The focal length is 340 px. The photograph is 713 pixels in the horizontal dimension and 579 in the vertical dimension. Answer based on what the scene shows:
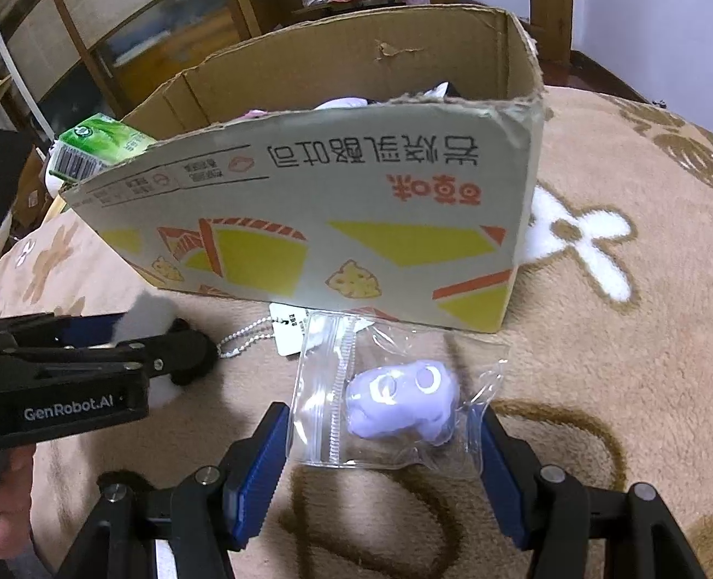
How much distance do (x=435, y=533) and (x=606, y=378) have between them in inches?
3.80

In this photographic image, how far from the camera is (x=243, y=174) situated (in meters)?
0.10

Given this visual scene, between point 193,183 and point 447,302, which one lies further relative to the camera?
point 447,302

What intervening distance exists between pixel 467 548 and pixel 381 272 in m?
0.11

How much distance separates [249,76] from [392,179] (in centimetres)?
19.6

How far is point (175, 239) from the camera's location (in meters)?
0.15

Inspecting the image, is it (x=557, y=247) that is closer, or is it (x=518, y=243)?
(x=518, y=243)

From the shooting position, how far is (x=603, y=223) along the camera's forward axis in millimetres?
156

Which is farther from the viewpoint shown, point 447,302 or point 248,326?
point 248,326

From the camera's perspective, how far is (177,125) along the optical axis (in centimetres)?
21.8

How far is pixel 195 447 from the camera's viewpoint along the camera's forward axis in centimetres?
14.8

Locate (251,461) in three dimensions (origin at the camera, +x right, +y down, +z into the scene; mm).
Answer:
(-30, 47, 82)

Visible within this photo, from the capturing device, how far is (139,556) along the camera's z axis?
4.9 cm

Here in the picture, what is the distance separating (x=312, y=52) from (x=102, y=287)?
0.886 ft

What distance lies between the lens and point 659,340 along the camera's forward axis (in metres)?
0.11

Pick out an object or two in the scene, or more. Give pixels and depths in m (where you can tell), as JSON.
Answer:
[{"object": "open cardboard box", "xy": [327, 205], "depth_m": 0.101}, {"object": "small lilac toy", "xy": [404, 402], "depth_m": 0.118}, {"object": "clear zip bag", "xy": [327, 396]}]

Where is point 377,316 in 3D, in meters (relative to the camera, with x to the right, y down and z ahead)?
(0.010, 0.013, 0.158)

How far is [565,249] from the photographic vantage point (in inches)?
6.03
